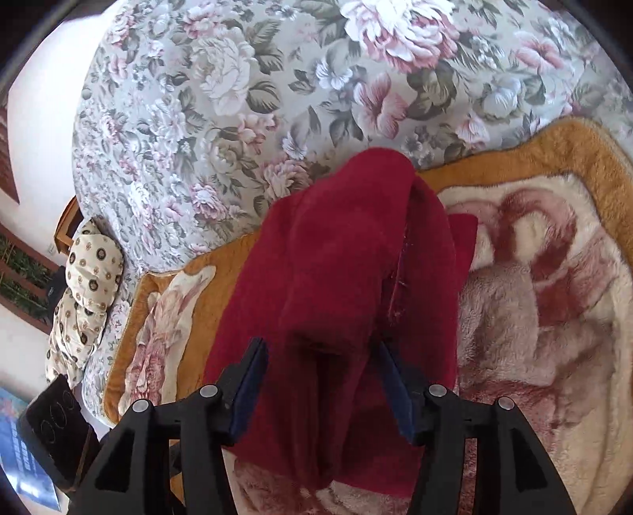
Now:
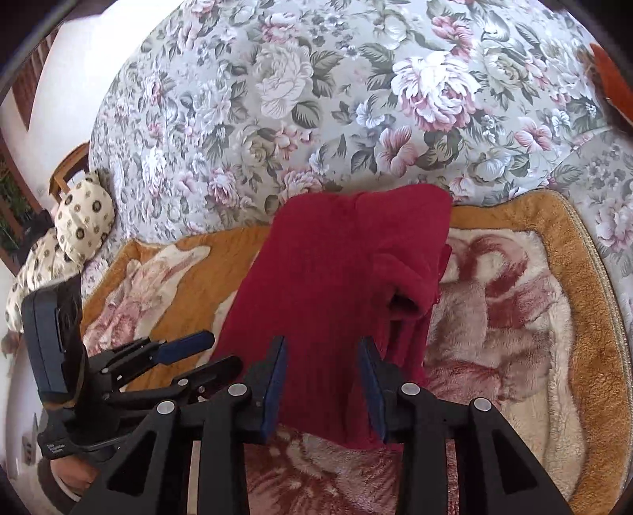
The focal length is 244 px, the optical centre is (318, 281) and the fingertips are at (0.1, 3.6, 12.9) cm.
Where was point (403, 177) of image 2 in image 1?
[398, 136]
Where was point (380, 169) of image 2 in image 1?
[367, 133]
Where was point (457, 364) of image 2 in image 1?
[502, 387]
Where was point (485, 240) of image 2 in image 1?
[518, 198]
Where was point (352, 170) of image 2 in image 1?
[335, 144]
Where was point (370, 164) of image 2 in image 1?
[353, 132]
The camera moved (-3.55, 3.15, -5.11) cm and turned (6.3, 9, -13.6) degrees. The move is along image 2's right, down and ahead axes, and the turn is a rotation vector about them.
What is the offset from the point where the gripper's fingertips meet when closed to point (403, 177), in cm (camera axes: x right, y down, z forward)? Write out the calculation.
Match in image 1: (398, 136)
Lens distortion: too large to triangulate
Estimated depth ≈ 29.1 cm
Right of the camera ≈ 11.3 cm
Down from the camera ≈ -13.8 cm
From the fingertips = (right, down, depth) - fingertips = (11.3, -13.8, 29.1) - (0.1, 3.6, 12.9) = (11.2, -17.4, 16.2) cm
Between the fingers? no
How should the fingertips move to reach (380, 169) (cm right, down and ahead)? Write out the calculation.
Match in image 1: (367, 133)
Lens distortion: too large to triangulate
Estimated depth ≈ 29.5 cm
Right of the camera ≈ 8.3 cm
Down from the camera ≈ -15.0 cm
From the fingertips = (right, down, depth) - fingertips = (8.3, -15.0, 29.5) - (0.1, 3.6, 12.9) = (8.2, -18.6, 16.6) cm
Between the fingers? no
